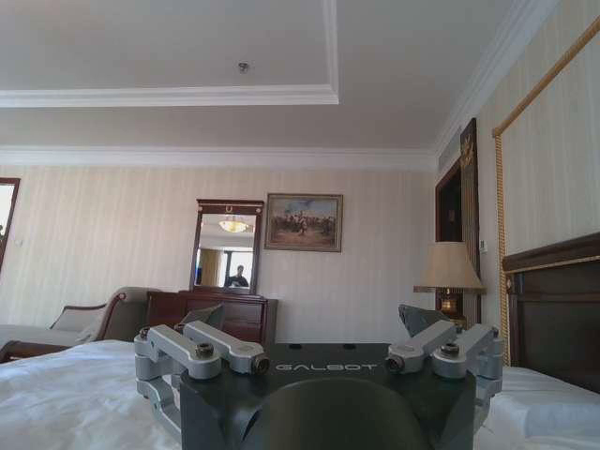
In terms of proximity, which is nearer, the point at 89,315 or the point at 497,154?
the point at 497,154

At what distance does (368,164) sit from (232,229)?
61.97 inches

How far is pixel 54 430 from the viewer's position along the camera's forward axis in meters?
0.765

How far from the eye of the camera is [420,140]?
3535 millimetres

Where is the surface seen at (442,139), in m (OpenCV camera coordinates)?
(1.373, -0.821, 3.393)

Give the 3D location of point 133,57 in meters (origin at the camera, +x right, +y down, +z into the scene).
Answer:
(-1.209, -1.273, 2.724)

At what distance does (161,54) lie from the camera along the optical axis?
268.0 centimetres

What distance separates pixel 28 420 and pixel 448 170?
323.0cm

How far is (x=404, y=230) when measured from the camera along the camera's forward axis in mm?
3658

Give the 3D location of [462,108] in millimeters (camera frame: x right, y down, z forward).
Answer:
(1300, -927, 2828)

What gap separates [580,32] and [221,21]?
1.892m

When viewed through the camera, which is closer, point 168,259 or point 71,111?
point 71,111

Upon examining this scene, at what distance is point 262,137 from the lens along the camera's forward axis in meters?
3.701

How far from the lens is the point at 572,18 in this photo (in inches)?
58.55

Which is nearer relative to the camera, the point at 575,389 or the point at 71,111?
the point at 575,389

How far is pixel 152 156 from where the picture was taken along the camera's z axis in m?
4.171

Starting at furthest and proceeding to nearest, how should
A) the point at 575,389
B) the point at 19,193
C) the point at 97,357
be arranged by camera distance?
the point at 19,193 → the point at 97,357 → the point at 575,389

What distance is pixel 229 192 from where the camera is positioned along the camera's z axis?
3977mm

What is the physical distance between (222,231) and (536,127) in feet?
9.558

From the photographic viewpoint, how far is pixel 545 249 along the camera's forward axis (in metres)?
1.492

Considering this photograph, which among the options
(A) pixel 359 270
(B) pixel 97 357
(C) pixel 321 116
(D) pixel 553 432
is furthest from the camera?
(A) pixel 359 270

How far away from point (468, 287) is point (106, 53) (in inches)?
117.48

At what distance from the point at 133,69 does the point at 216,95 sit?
0.658 metres
